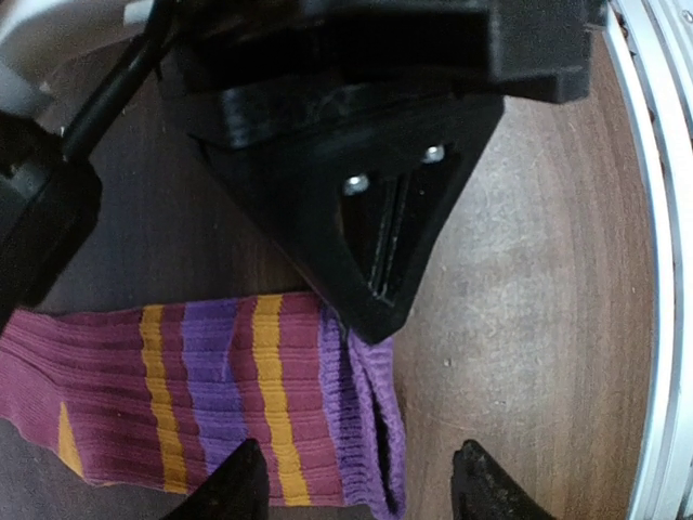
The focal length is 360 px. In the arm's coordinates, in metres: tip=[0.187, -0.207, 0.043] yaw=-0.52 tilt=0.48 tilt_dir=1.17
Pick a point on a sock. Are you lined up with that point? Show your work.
Sock: pixel (143, 395)
Going straight down, the gripper lands at: (364, 429)
Gap right in the picture ≈ -0.091 m
Gap up in the picture ≈ 0.003 m
Picture right, in the arm's axes = (cos(yaw), sin(yaw)) = (cos(-0.52), sin(-0.52)) = (0.868, -0.497)
Picture up, in the arm's axes = (-sin(yaw), cos(yaw)) = (0.497, 0.868)
Move = gap right · picture right + gap up · picture up = -0.091 · (0.868, -0.497) + 0.003 · (0.497, 0.868) = (-0.077, 0.048) m
New position = tip + move = (0.187, -0.207) + (-0.077, 0.048) = (0.110, -0.159) m
Length of the move = √((-0.077)² + 0.048²) = 0.091 m
Lined up (within 0.02 m)? 0.091 ≥ 0.02, so no
